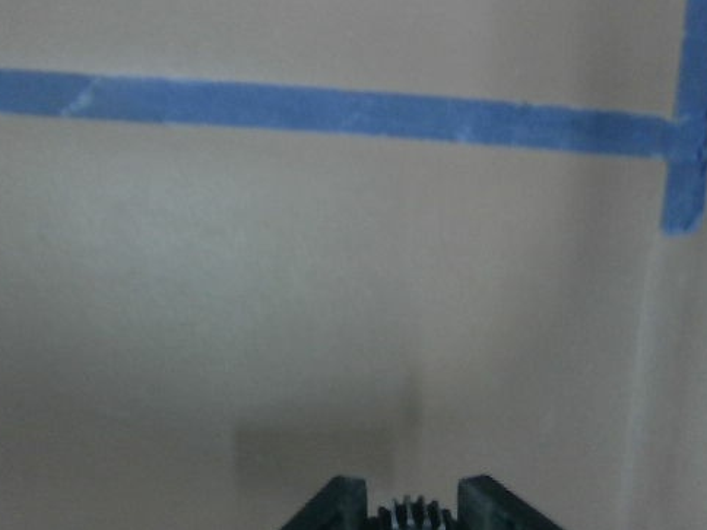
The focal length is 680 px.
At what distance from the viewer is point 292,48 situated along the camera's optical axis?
15.3cm

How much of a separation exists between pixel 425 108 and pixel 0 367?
0.387ft

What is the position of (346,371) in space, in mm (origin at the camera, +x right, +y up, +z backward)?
(-2, -26, -163)

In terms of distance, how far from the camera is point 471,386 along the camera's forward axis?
163 millimetres

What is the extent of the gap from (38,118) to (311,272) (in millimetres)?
72

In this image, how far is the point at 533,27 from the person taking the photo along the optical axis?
6.01 inches

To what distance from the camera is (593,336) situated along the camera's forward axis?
161 millimetres

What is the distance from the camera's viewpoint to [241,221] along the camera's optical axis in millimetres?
158

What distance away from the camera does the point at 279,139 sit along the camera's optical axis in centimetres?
15.6

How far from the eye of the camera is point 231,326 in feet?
0.529

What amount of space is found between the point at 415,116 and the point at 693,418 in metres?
0.099

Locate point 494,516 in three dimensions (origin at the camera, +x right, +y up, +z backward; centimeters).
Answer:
(2.5, -4.5, -12.1)

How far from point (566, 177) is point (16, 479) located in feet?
0.494

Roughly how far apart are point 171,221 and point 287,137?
0.033 m

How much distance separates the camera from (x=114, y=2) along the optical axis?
0.152 meters

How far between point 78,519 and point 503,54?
0.495ft

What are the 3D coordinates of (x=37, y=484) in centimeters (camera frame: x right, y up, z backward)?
(-7.7, -5.4, -16.6)

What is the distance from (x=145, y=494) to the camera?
16.7cm
